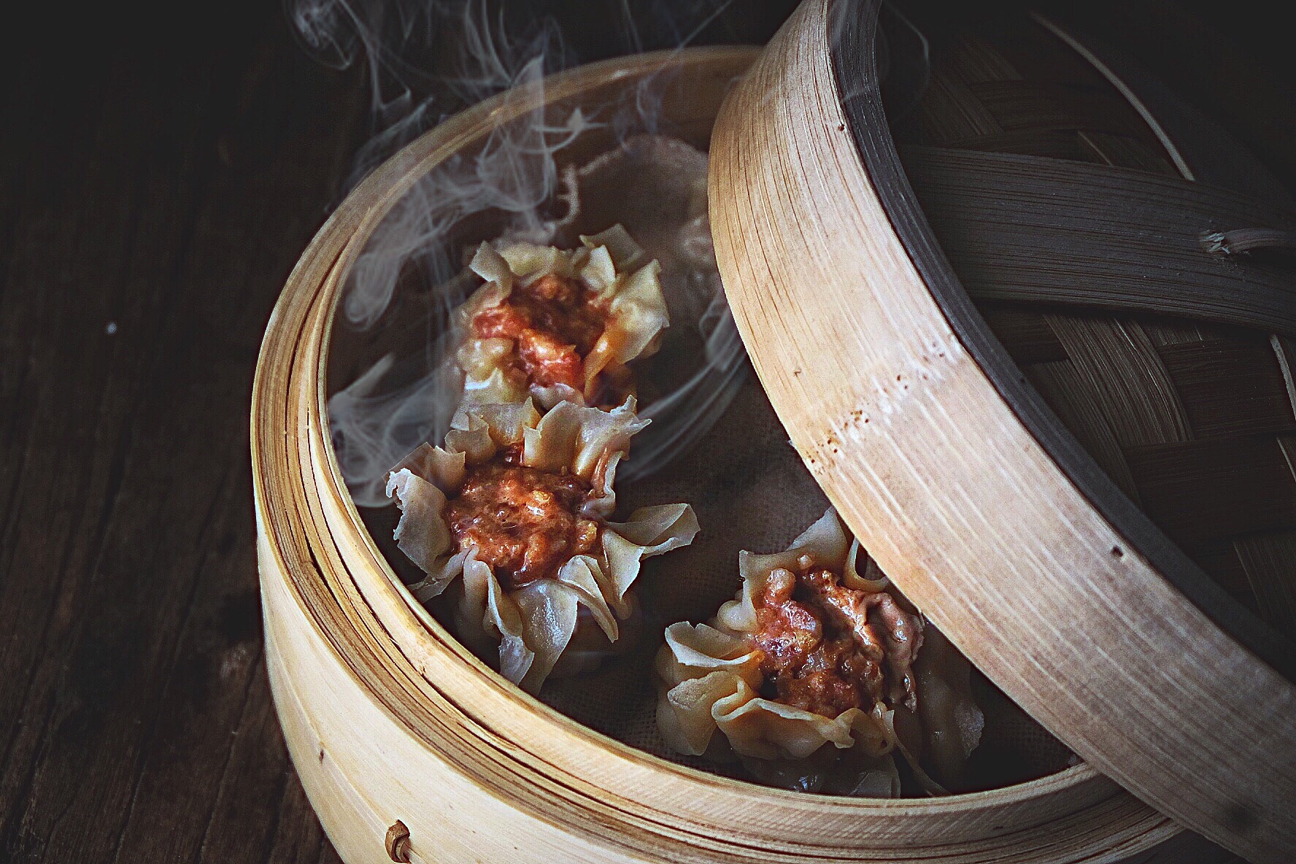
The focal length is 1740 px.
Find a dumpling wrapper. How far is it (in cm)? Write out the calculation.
Location: (791, 732)
Edge pixels: (661, 649), (975, 745)
Size in the image = sqrt((975 - 661)^2 + (745 - 649)^2) = 328 px
Actual size: about 5.5 cm
Distance = focal length * actual size / size in the image = 1740 * 5.5 / 328 = 29.2 cm
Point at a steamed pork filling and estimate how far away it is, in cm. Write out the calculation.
Location: (833, 643)
Edge pixels: (756, 609), (913, 679)
Size in the image = sqrt((913 - 756)^2 + (679 - 609)^2) = 172 px
Actual size: about 2.9 cm
Distance = focal length * actual size / size in the image = 1740 * 2.9 / 172 = 29.3 cm
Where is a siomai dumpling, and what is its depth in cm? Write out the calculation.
Location: (801, 673)
Edge pixels: (659, 680), (965, 680)
Size in the image = 965 - 659 = 306 px
Actual size: about 5.1 cm
Distance = focal length * actual size / size in the image = 1740 * 5.1 / 306 = 29.0 cm
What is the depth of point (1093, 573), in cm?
25.2
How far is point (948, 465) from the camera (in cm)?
25.7
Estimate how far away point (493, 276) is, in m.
0.325
